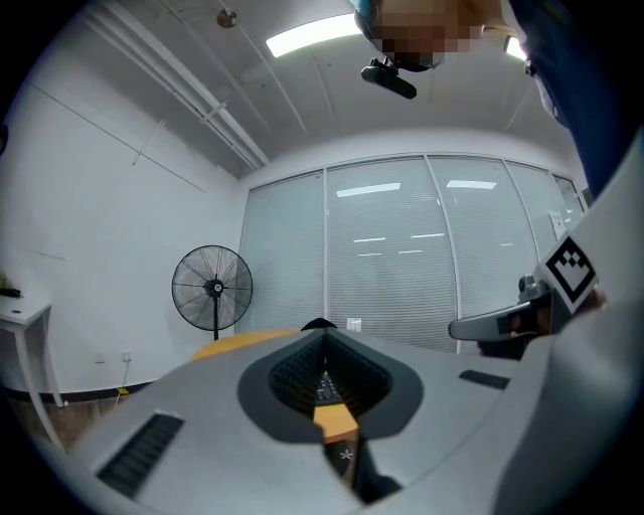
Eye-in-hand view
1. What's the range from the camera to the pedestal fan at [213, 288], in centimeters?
117.4 cm
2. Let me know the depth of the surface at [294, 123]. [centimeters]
185.2 cm
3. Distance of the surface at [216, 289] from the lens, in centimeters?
118.7 cm
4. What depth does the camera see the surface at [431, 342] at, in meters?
0.944 m
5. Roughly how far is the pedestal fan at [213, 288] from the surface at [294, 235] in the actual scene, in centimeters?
90.2 cm
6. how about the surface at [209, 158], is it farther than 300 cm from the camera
no
